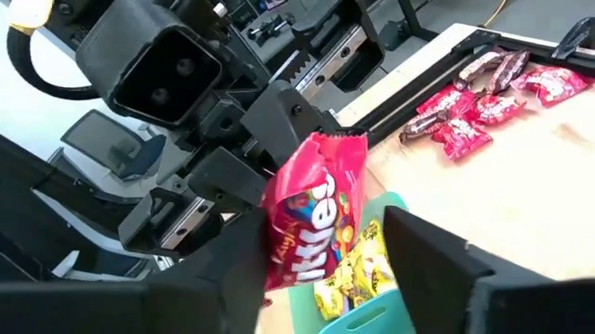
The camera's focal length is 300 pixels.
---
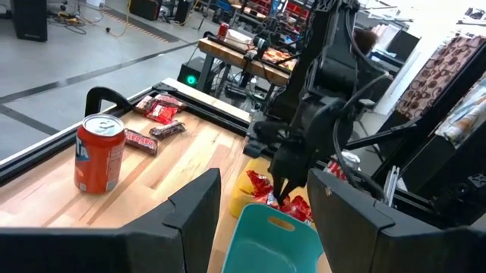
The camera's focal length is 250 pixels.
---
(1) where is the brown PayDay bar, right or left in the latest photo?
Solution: left
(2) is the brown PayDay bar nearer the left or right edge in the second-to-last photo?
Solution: right
